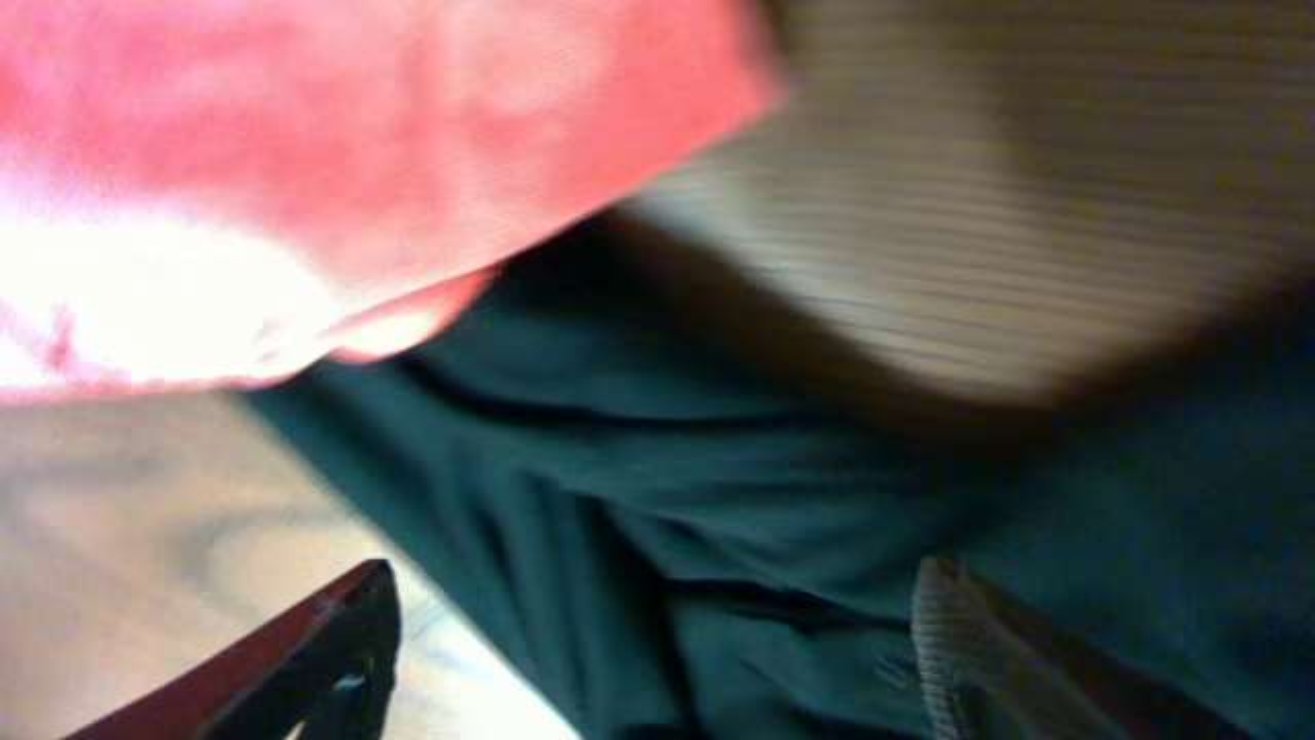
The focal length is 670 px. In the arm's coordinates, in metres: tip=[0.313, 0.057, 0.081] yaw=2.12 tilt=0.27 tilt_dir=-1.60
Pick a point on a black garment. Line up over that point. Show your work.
Black garment: at (672, 531)
Where the gripper would land: (728, 403)
Error right in the image ≈ -0.016 m
Error up in the image ≈ -0.043 m
Image right, in the arm's axes = (cos(yaw), sin(yaw)) = (cos(2.12), sin(2.12)) = (-0.522, 0.853)
Image up, in the arm's axes = (-sin(yaw), cos(yaw)) = (-0.853, -0.522)
Move = error right * image right + error up * image up = -0.016 * (-0.522, 0.853) + (-0.043) * (-0.853, -0.522) = (0.045, 0.009) m
Goal = tip + move = (0.313, 0.057) + (0.045, 0.009) = (0.358, 0.066) m
Length of the move = sqrt(0.045^2 + 0.009^2) = 0.046 m
Lined up before the move (within 0.02 m)? 0.046 >= 0.02, so no
